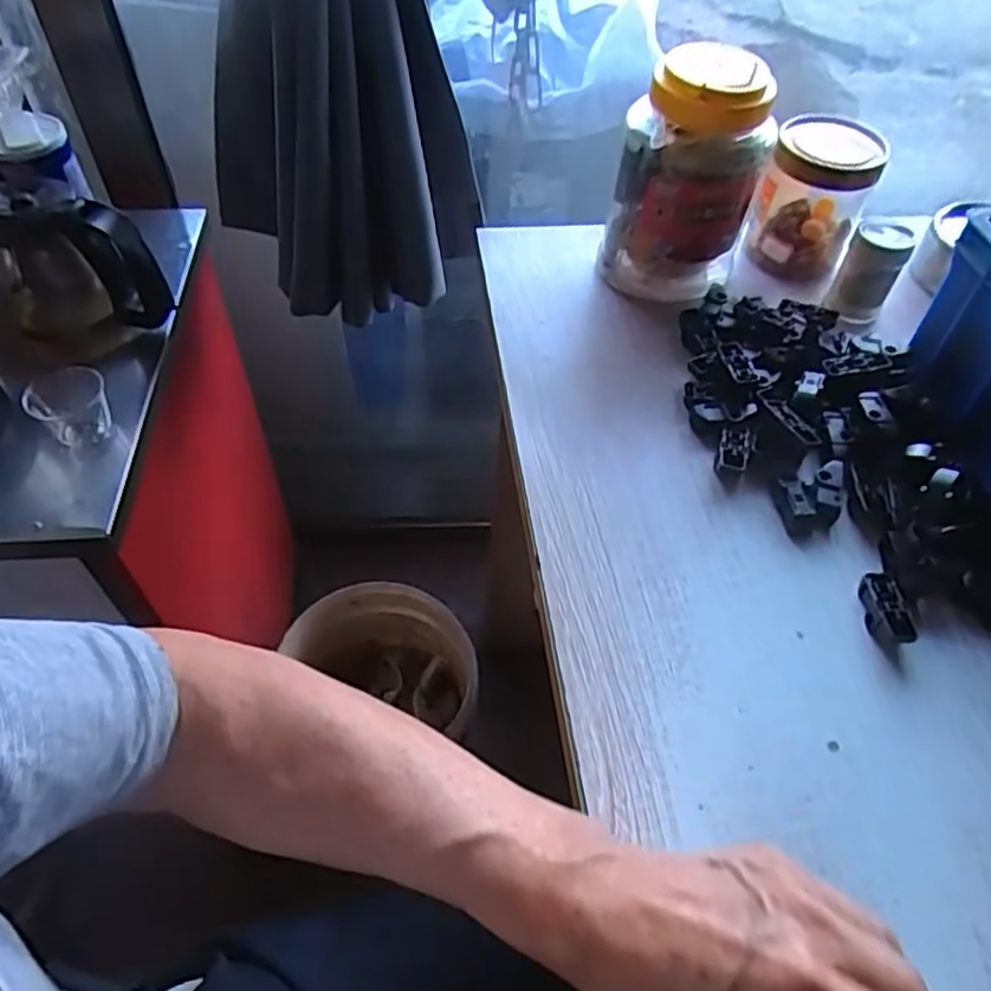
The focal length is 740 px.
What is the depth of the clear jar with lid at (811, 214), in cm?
62.6
